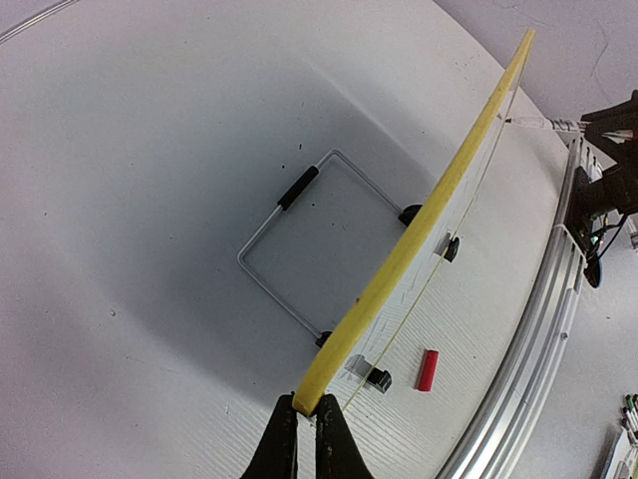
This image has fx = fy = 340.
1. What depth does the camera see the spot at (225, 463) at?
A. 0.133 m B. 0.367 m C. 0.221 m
C
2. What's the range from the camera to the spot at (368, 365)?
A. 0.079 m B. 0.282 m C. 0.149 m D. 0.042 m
B
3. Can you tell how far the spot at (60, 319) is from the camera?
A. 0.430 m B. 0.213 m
B
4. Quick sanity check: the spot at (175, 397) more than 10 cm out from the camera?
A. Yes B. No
A
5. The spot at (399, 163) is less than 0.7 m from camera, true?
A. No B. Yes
B
